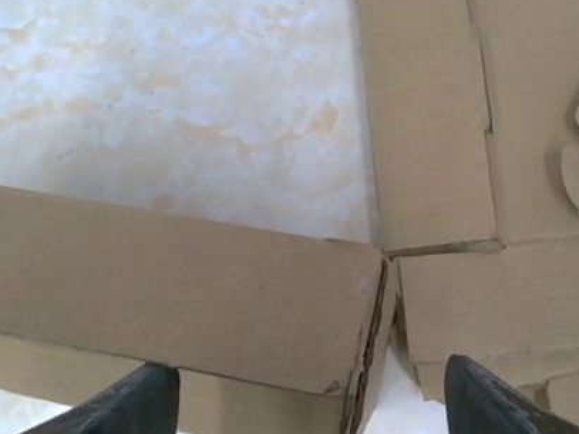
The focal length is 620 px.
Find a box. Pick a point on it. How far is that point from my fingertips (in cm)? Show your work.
Where the fingertips would meet: pixel (311, 366), depth: about 14.9 cm
Box: pixel (19, 290), depth: about 17.9 cm
Forward = object depth - fingertip depth = 17.9 - 14.9 = 3.0 cm
Right of the fingertips: about -8.6 cm
Down from the fingertips: about -1.8 cm
Total distance = sqrt(forward^2 + right^2 + down^2) = sqrt(3.0^2 + (-8.6)^2 + (-1.8)^2) = 9.3 cm
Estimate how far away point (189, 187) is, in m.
0.376
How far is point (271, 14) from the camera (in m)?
0.381
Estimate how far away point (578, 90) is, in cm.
32.7
